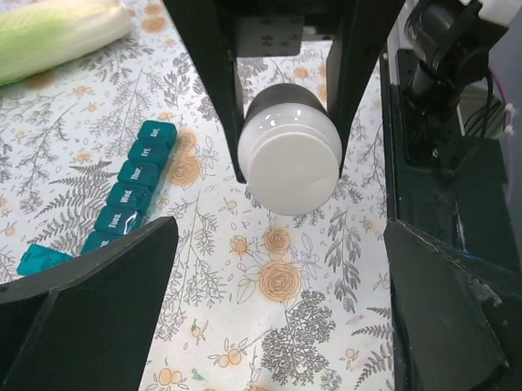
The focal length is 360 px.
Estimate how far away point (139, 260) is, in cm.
11.2
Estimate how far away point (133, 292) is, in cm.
10.8
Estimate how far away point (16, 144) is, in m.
0.432
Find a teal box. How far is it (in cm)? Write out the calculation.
Pixel: (116, 221)
Edges: (115, 235), (121, 208)
Size in the image = sqrt((121 - 115)^2 + (235 - 208)^2) = 28 px
Physical size ≈ 2.8 cm
Distance = focal length * physical size / size in the image = 360 * 2.8 / 28 = 36.0 cm
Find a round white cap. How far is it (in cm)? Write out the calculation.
Pixel: (293, 169)
Edges: (252, 194), (334, 153)
Size in the image = sqrt((334 - 252)^2 + (194 - 153)^2) = 92 px
Physical size ≈ 3.9 cm
Distance = focal length * physical size / size in the image = 360 * 3.9 / 92 = 15.3 cm
